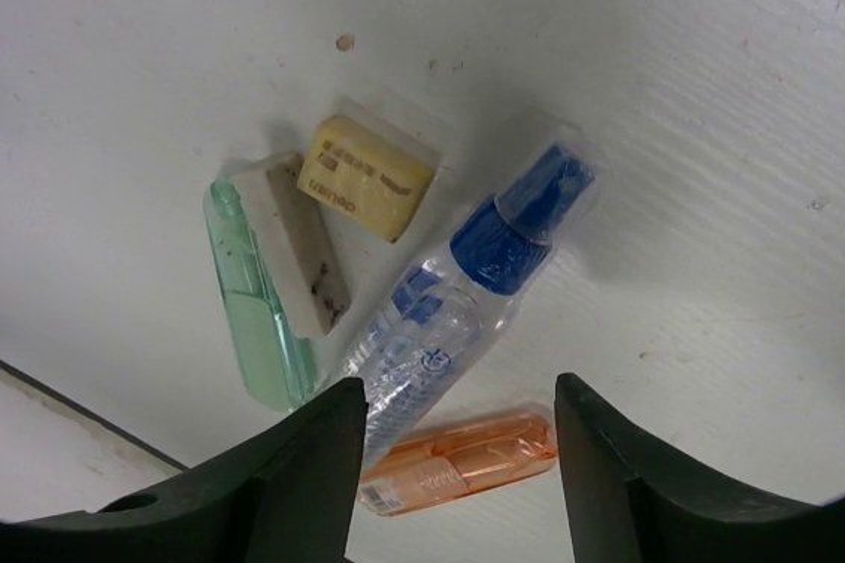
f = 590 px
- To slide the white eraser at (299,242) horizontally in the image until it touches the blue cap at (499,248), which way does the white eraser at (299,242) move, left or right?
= right
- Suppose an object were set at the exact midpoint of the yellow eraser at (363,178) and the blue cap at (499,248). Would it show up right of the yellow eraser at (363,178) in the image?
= yes
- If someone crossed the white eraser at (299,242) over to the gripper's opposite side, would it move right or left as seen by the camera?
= right
